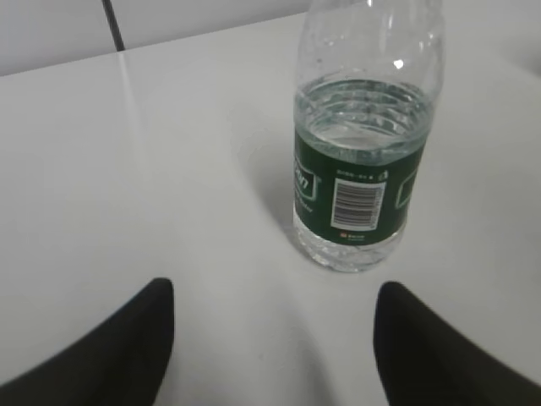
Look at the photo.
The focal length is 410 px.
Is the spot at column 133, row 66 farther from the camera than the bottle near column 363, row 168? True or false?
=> True.
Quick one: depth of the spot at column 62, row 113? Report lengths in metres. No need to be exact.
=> Roughly 0.35 metres.
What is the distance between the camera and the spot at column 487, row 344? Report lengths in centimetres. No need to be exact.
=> Roughly 19 centimetres.
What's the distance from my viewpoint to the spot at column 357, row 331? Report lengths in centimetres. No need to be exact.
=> Roughly 19 centimetres.
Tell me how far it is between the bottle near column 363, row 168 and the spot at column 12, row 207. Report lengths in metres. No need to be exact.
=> Roughly 0.23 metres.
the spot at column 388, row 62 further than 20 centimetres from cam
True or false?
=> True.
